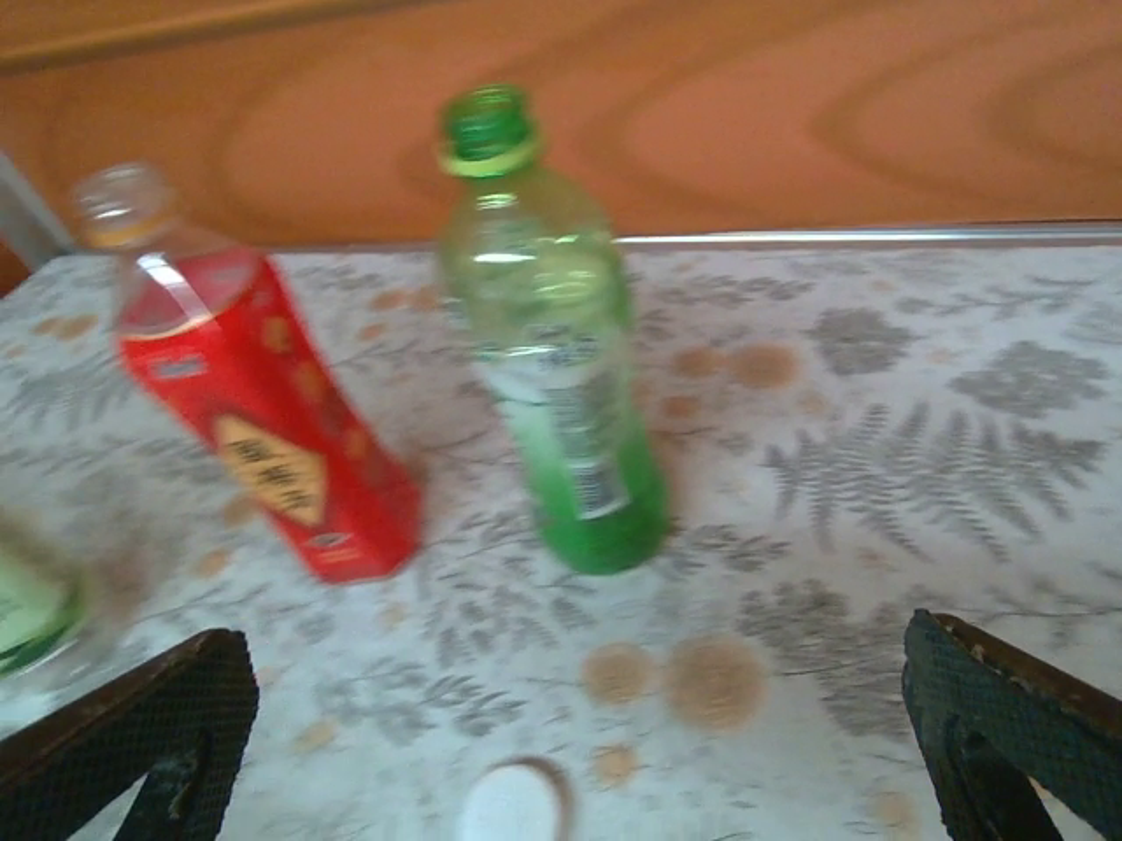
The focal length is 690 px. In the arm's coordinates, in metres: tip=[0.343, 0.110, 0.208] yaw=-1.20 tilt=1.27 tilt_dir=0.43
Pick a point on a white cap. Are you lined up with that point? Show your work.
White cap: at (512, 805)
Spot straight below the gripper: below the image
Gap right in the image ≈ -0.063 m
Gap up in the image ≈ 0.040 m
Image right, in the arm's axes = (cos(yaw), sin(yaw)) = (cos(-1.20), sin(-1.20)) = (0.362, -0.932)
Image up, in the arm's axes = (-sin(yaw), cos(yaw)) = (0.932, 0.362)
Move = gap right · image right + gap up · image up = -0.063 · (0.362, -0.932) + 0.040 · (0.932, 0.362) = (0.014, 0.073) m
Target = tip + move = (0.343, 0.110) + (0.014, 0.073) = (0.357, 0.183) m
Distance to move = √(0.014² + 0.073²) = 0.074 m
Lined up (within 0.02 m)? 0.074 ≥ 0.02, so no
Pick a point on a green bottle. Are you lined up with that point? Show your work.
Green bottle: at (553, 386)
Spot straight below the gripper: below the image
Gap right in the image ≈ -0.020 m
Gap up in the image ≈ 0.137 m
Image right, in the arm's axes = (cos(yaw), sin(yaw)) = (cos(-1.20), sin(-1.20)) = (0.362, -0.932)
Image up, in the arm's axes = (-sin(yaw), cos(yaw)) = (0.932, 0.362)
Move = gap right · image right + gap up · image up = -0.020 · (0.362, -0.932) + 0.137 · (0.932, 0.362) = (0.120, 0.068) m
Target = tip + move = (0.343, 0.110) + (0.120, 0.068) = (0.463, 0.178) m
Distance to move = √(0.120² + 0.068²) = 0.138 m
Lined up (within 0.02 m)? 0.138 ≥ 0.02, so no
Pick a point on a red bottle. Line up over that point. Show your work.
Red bottle: at (263, 438)
Spot straight below the gripper: below the image
Gap right in the image ≈ -0.142 m
Gap up in the image ≈ 0.148 m
Image right, in the arm's axes = (cos(yaw), sin(yaw)) = (cos(-1.20), sin(-1.20)) = (0.362, -0.932)
Image up, in the arm's axes = (-sin(yaw), cos(yaw)) = (0.932, 0.362)
Move = gap right · image right + gap up · image up = -0.142 · (0.362, -0.932) + 0.148 · (0.932, 0.362) = (0.087, 0.186) m
Target = tip + move = (0.343, 0.110) + (0.087, 0.186) = (0.430, 0.296) m
Distance to move = √(0.087² + 0.186²) = 0.205 m
Lined up before moving (within 0.02 m)? 0.205 ≥ 0.02, so no
